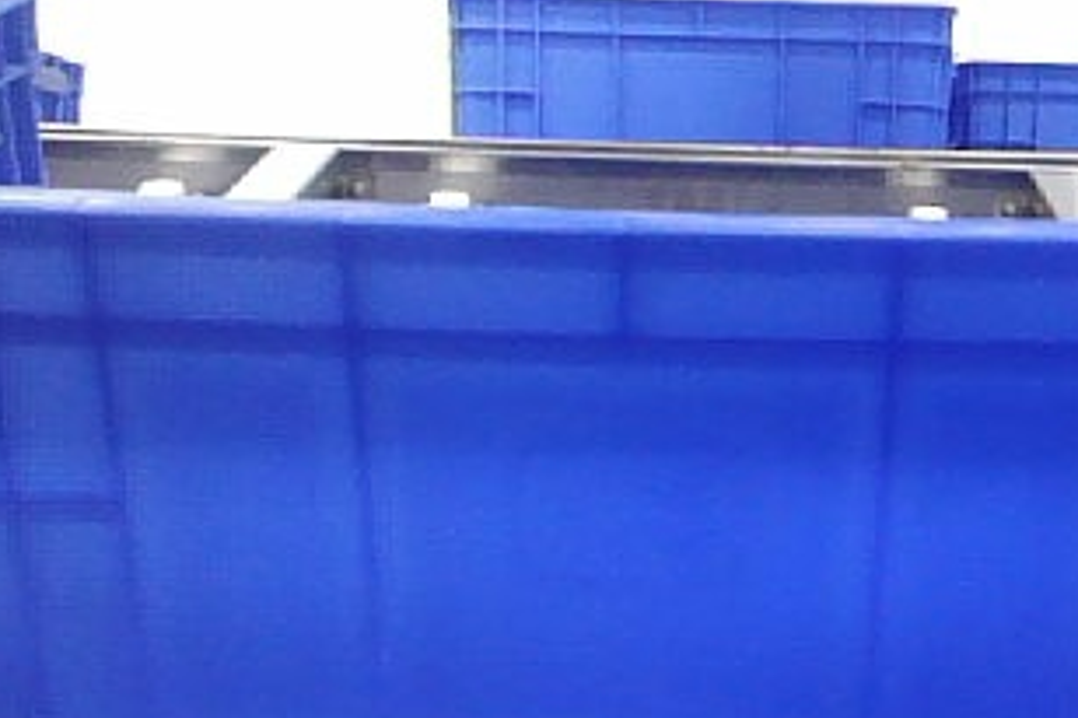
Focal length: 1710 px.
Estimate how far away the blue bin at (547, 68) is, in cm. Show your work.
Physical size ≈ 30.9 cm
Edge pixels: (454, 63), (951, 80)
Size in the image = √((951 - 454)² + (80 - 63)²) = 497 px
Depth = focal length · physical size / size in the image = 1710 · 30.9 / 497 = 106.3 cm
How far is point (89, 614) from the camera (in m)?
0.45
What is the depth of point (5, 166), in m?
0.65
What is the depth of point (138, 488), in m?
0.43
